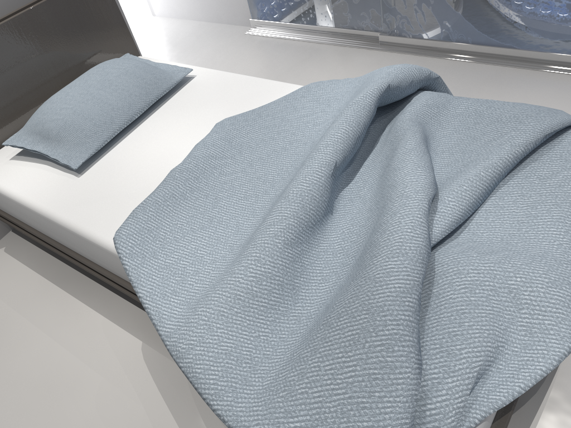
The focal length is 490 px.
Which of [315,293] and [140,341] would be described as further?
[140,341]

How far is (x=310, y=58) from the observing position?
3.03m

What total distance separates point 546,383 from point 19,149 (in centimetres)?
209

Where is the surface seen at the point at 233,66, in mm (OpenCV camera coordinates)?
(-329, -941, 3153)

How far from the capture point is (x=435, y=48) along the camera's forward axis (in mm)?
2759

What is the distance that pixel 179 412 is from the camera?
5.04ft

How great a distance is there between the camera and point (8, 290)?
2086 mm

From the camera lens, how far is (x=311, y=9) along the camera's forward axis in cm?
311

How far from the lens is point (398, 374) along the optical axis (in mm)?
905

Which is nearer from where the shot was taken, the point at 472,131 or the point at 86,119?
the point at 472,131

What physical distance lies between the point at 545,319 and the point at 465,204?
35 cm

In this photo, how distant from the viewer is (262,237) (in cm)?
124

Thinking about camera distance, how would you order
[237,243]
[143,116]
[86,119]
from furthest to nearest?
[143,116] > [86,119] > [237,243]

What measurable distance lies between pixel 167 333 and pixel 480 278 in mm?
744

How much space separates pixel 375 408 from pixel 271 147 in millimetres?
982

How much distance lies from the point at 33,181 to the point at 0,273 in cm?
58

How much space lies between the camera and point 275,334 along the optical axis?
1134mm

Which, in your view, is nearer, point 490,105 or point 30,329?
point 490,105

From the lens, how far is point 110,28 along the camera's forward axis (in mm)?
2389

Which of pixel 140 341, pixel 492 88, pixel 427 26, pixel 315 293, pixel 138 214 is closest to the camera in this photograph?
pixel 315 293

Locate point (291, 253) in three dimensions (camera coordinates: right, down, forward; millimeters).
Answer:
(16, 98, 1221)

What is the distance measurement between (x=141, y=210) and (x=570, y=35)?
213 centimetres

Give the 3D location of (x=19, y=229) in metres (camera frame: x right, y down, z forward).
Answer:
(-1.12, 0.07, 2.07)
